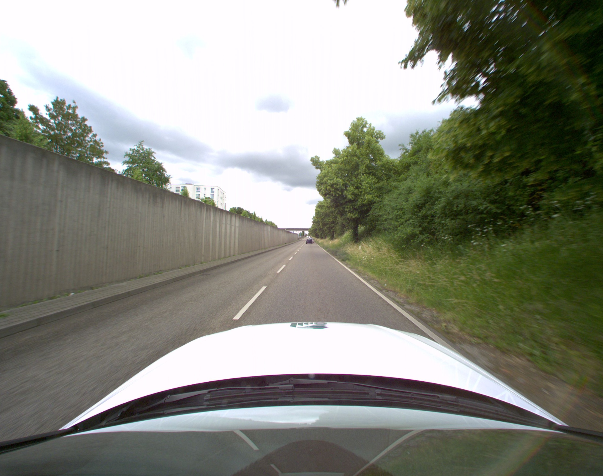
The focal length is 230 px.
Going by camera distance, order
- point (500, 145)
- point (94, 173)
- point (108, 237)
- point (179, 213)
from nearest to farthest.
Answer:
point (500, 145) < point (94, 173) < point (108, 237) < point (179, 213)

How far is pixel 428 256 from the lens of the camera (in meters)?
8.57

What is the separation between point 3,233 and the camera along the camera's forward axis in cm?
436

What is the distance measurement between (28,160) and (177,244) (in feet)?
18.7

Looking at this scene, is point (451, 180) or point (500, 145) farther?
point (451, 180)

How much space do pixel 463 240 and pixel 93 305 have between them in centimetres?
1026

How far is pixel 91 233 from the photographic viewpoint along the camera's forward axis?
6.08 m

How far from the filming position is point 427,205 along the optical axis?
29.7ft

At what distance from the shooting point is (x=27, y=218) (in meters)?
4.68

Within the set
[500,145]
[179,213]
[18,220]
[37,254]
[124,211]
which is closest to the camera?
[500,145]

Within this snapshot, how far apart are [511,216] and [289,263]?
34.1 ft

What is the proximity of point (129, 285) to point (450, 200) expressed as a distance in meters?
10.7

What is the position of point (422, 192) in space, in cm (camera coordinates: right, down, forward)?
(500, -187, 969)

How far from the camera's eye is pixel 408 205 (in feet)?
33.8

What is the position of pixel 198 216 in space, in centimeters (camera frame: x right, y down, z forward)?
(-568, -106, 1197)

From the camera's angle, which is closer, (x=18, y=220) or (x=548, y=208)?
(x=18, y=220)

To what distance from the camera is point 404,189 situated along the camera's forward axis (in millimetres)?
11977

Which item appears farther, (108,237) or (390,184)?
(390,184)

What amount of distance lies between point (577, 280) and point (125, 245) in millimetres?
10573

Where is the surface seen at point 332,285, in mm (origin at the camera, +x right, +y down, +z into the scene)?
(873, 1566, 7249)

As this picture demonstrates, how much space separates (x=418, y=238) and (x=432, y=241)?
20.6 inches

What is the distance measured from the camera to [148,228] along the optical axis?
8301mm

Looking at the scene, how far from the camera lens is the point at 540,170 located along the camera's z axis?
3541mm
